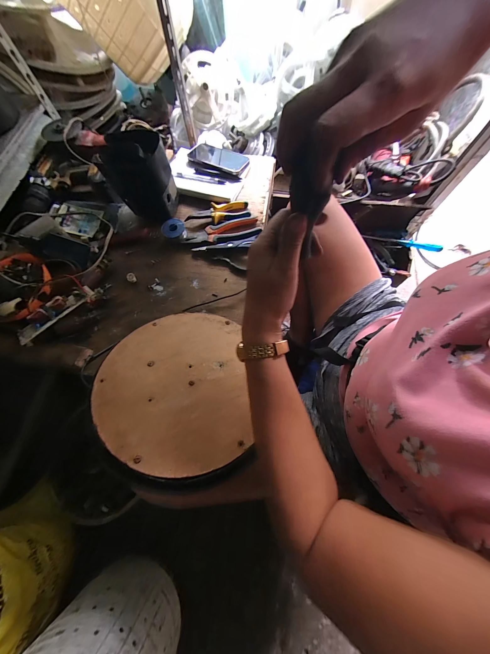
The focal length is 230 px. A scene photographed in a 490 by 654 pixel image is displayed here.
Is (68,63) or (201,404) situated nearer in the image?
(201,404)

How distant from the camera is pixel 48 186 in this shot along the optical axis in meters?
0.563

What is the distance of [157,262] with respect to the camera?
1.740ft

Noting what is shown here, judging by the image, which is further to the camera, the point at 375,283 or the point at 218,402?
the point at 375,283

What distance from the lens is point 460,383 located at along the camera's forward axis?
172 millimetres

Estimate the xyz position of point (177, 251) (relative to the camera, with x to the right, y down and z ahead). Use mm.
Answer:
(-157, -175, 535)

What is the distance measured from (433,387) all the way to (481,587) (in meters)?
0.112

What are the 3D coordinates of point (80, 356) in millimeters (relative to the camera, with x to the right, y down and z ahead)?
(-312, 56, 436)

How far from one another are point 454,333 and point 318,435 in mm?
264

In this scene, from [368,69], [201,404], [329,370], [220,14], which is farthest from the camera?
[220,14]

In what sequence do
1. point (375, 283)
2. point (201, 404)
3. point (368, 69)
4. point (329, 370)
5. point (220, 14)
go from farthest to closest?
1. point (220, 14)
2. point (375, 283)
3. point (329, 370)
4. point (201, 404)
5. point (368, 69)

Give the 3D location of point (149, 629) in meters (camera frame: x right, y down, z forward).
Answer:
(-0.177, 0.562, 0.427)

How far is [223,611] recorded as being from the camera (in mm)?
552

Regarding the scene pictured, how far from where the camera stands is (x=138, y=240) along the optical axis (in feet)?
1.796

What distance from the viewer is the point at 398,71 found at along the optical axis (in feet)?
0.414

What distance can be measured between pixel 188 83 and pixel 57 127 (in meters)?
0.408

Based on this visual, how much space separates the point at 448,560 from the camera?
13.8 cm

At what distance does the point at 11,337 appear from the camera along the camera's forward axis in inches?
17.27

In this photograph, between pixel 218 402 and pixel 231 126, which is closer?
pixel 218 402

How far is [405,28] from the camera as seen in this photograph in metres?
0.127

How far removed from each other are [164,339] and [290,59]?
853mm

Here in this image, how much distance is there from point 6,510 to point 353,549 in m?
0.837

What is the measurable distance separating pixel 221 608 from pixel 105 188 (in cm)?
102.9
